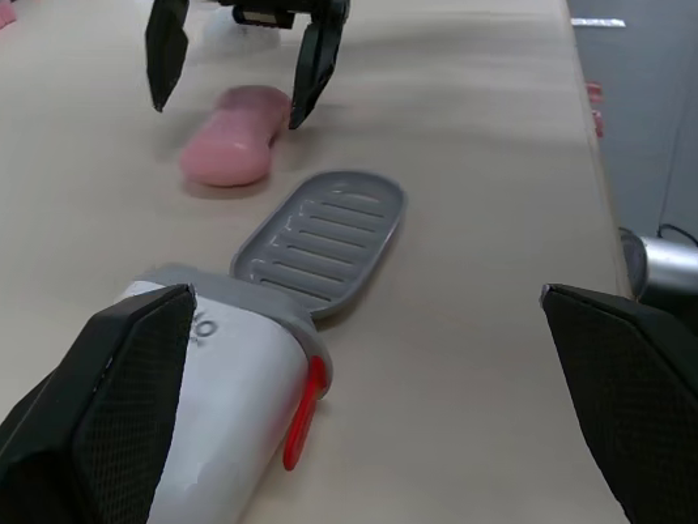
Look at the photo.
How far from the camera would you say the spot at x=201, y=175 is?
About 25.6 cm.
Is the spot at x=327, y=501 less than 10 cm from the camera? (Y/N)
N.
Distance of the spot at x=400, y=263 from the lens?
About 22.0 cm.
